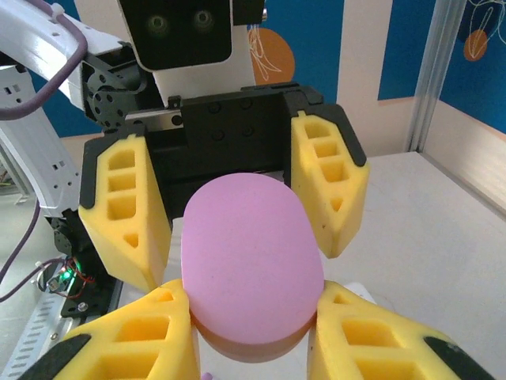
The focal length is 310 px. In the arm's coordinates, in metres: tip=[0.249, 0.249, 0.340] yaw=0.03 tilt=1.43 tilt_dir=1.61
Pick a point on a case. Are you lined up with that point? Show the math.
Case: pixel (249, 261)
Going straight down, the gripper lands at: (255, 301)
Error right in the image ≈ -0.001 m
Error up in the image ≈ 0.000 m
Image right, in the arm's axes = (cos(yaw), sin(yaw)) = (cos(0.03), sin(0.03)) = (1.000, 0.030)
Image up, in the arm's axes = (-sin(yaw), cos(yaw)) = (-0.030, 1.000)
Move = error right × image right + error up × image up = -0.001 × (1.000, 0.030) + 0.000 × (-0.030, 1.000) = (-0.001, 0.000) m
Target = tip + move = (0.249, 0.249) + (-0.001, 0.000) = (0.248, 0.249) m
Length of the move = √((-0.001)² + 0.000²) = 0.001 m
Lined up (within 0.02 m)? 0.001 < 0.02, so yes
